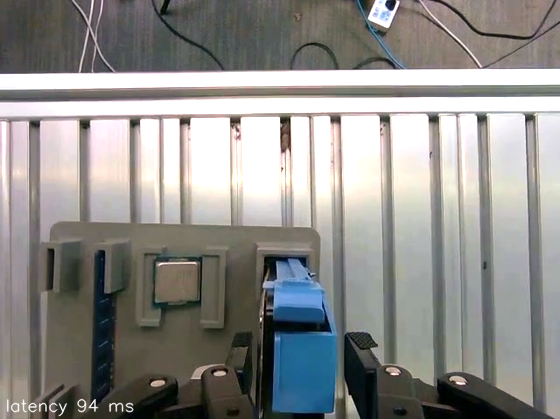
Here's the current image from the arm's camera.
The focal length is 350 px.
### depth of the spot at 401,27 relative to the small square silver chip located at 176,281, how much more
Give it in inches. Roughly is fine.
I'd say 35 inches.

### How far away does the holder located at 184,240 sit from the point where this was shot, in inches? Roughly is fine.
10 inches from the camera.

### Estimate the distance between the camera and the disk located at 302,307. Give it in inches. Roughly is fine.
Depth: 4 inches.

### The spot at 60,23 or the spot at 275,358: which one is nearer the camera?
The spot at 275,358 is in front.

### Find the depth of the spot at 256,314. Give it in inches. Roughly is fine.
10 inches or so.

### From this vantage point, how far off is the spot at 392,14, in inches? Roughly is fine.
44 inches from the camera.

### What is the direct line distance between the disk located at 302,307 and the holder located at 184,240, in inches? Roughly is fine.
It comes to 7 inches.

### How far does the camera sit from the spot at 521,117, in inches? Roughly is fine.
Estimated at 11 inches.

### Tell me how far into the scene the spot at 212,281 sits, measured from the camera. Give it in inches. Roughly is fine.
Around 10 inches.

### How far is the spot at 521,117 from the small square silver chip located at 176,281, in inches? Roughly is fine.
About 12 inches.

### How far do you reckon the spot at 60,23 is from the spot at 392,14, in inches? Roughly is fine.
They're about 43 inches apart.

